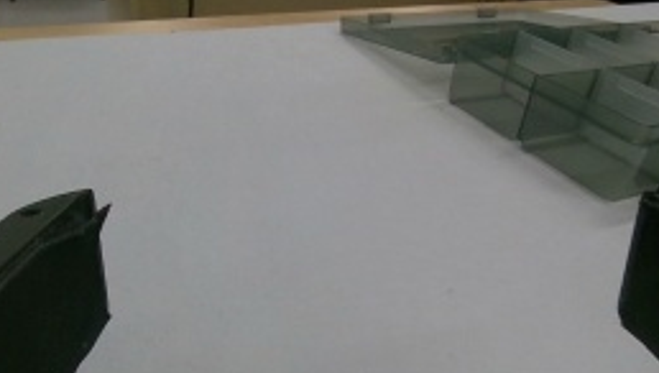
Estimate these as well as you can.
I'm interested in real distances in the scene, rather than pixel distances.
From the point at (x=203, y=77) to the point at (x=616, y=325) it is 267 mm.
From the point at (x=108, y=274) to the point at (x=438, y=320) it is 119 mm.
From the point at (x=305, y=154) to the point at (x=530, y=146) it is 124 mm.
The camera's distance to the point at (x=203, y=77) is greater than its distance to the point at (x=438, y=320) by 159 mm.
